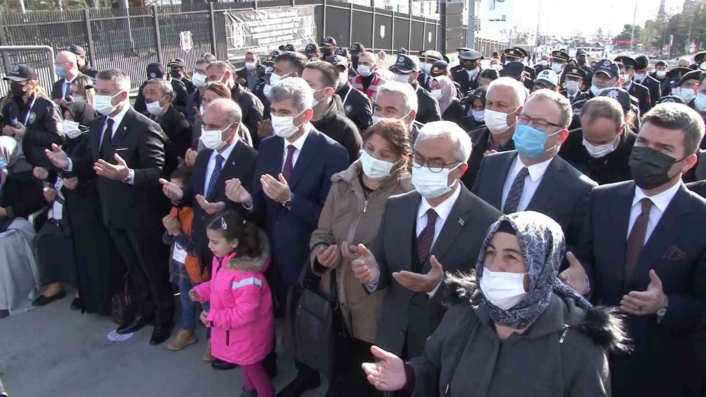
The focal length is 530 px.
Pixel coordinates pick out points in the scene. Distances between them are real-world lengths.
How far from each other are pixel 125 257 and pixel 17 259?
140 centimetres

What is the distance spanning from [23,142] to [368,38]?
19213mm

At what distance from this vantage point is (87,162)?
15.1ft

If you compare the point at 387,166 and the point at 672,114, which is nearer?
the point at 672,114

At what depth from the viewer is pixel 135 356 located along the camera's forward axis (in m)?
4.38

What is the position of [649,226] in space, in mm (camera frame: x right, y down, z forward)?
(1401, 130, 2514)

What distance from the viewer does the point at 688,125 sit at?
8.14 feet

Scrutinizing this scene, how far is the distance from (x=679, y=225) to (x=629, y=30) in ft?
274

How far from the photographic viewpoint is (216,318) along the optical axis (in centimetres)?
347

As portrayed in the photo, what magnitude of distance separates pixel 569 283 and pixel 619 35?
86.4 meters

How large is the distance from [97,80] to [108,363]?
2345 millimetres

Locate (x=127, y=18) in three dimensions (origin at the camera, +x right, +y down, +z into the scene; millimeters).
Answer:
(-5933, -4727, 14000)

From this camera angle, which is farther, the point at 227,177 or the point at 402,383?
the point at 227,177

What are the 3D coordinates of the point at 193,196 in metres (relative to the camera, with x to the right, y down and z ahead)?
(-1.27, -0.02, 4.22)

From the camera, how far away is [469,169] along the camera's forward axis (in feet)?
13.4

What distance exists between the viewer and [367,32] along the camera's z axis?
76.0ft

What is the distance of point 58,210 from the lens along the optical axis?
5188 mm

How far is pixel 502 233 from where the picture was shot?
1858 millimetres

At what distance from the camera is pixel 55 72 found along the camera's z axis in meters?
8.09

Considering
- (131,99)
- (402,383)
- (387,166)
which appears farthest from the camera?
(131,99)

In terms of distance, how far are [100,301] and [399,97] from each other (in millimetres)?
3347

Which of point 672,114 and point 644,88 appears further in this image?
point 644,88

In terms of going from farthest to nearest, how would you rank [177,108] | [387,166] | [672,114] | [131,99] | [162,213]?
[131,99], [177,108], [162,213], [387,166], [672,114]
